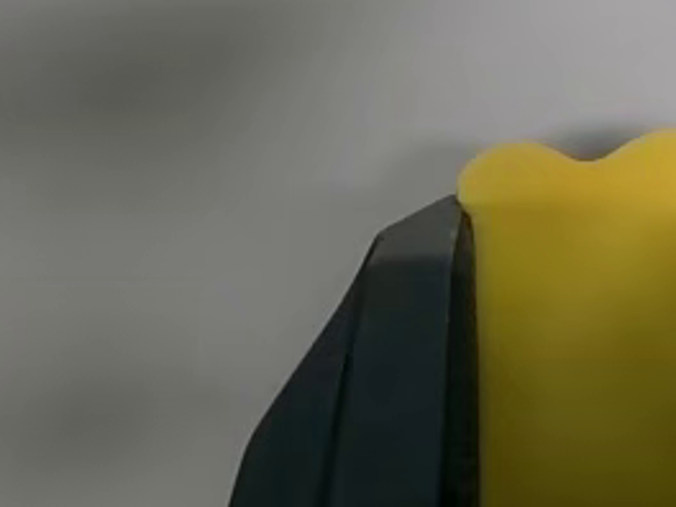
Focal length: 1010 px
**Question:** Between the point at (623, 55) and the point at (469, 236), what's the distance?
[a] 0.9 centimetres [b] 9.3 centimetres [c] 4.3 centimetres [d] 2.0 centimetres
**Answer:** c

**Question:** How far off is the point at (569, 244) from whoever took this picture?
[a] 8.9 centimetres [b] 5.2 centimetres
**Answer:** a

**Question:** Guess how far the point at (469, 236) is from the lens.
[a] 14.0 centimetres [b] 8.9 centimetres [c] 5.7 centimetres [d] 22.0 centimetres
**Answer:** b

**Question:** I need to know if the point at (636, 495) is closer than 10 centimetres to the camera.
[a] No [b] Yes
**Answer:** b

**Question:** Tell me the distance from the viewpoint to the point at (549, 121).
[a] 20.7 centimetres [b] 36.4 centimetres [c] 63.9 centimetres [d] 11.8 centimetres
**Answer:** d

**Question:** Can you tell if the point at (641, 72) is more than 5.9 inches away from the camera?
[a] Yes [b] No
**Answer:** b

